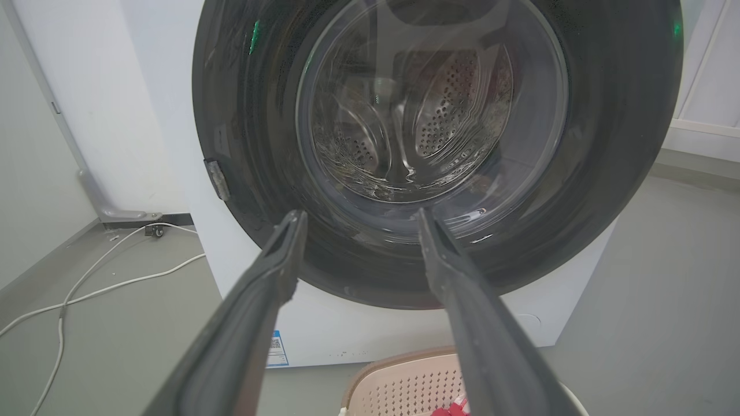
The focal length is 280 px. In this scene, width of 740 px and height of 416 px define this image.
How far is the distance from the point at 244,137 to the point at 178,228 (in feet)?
3.155

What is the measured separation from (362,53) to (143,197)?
106.6cm

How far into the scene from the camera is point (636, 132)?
28.9 centimetres

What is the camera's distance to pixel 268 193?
0.332 m

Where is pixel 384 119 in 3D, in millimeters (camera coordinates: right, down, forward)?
(22, -106, 373)

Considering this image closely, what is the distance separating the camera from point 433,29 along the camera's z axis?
30.8cm

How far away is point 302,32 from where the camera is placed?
26.9cm

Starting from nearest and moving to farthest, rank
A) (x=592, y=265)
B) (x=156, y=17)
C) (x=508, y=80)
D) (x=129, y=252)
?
(x=156, y=17)
(x=508, y=80)
(x=592, y=265)
(x=129, y=252)

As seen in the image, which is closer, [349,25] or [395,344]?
[349,25]

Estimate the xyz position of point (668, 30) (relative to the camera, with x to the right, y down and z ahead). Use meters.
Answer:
(0.272, -0.154, 0.236)

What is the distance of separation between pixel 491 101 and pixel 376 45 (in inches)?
6.42

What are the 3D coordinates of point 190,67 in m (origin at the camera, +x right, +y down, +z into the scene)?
(-0.182, -0.137, 0.287)

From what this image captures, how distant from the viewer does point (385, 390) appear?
44.9cm

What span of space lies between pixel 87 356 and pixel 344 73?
0.845 metres

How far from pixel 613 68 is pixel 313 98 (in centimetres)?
30.9

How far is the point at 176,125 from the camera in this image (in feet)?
1.029

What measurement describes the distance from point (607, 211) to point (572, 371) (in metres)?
0.411

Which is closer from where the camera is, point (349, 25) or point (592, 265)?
point (349, 25)

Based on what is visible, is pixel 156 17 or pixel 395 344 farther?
pixel 395 344

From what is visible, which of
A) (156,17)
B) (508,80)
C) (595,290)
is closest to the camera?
(156,17)

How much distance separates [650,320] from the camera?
24.94 inches

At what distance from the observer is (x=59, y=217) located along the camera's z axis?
2.809 feet

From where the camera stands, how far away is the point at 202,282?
81.2 cm
